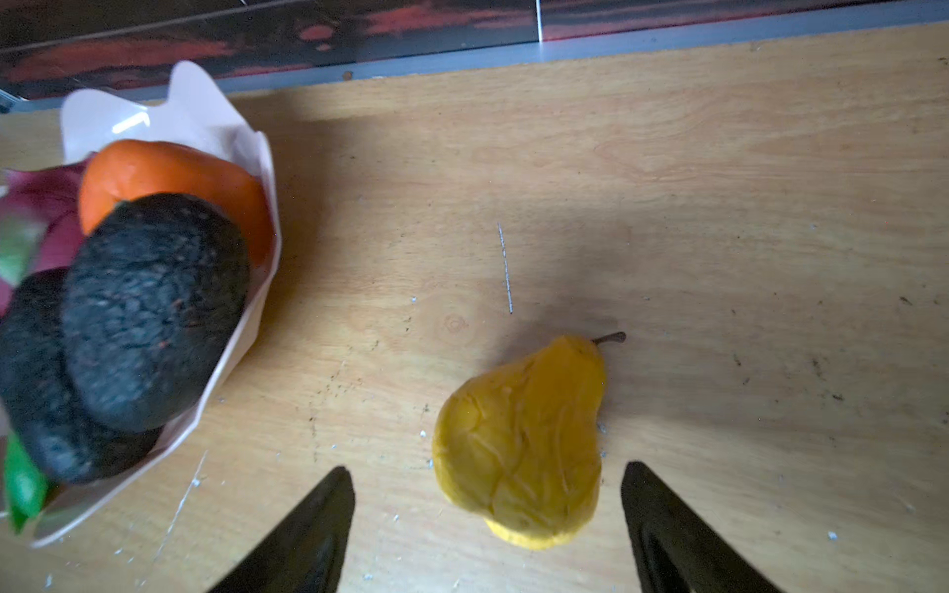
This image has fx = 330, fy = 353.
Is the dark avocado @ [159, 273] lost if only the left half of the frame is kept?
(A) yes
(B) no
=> (B) no
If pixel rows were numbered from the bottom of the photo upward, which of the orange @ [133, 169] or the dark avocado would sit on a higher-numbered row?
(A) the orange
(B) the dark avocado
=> (A) the orange
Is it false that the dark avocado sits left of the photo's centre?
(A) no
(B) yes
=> (A) no
